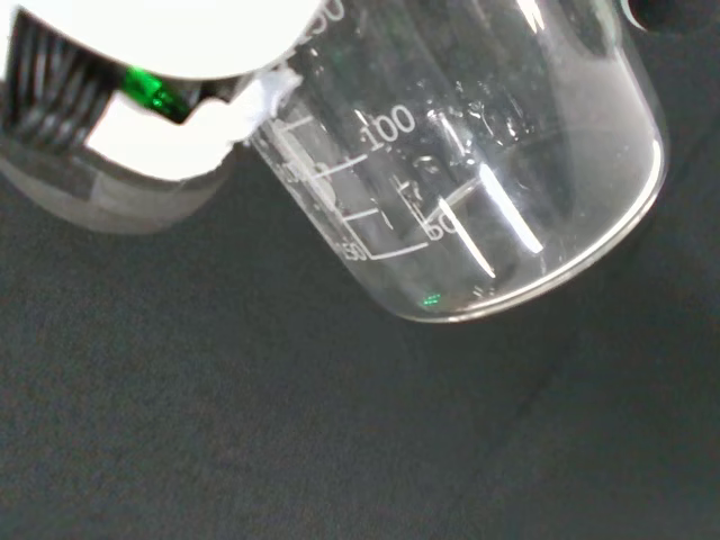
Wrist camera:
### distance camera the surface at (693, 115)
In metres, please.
0.354 metres

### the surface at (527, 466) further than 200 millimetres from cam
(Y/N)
Y

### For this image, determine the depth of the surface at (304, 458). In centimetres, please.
31.1 centimetres

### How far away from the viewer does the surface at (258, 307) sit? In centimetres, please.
28.7 centimetres

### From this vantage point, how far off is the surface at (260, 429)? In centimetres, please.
29.9 centimetres

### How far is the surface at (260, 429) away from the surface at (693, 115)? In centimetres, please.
26.5 centimetres

